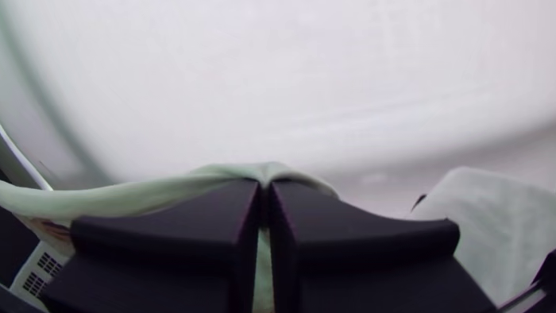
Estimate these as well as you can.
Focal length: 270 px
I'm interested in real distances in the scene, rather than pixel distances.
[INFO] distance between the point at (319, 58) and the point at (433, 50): 17.3 centimeters.
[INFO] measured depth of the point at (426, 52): 33.3 centimeters.
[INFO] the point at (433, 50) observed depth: 32.8 centimeters.
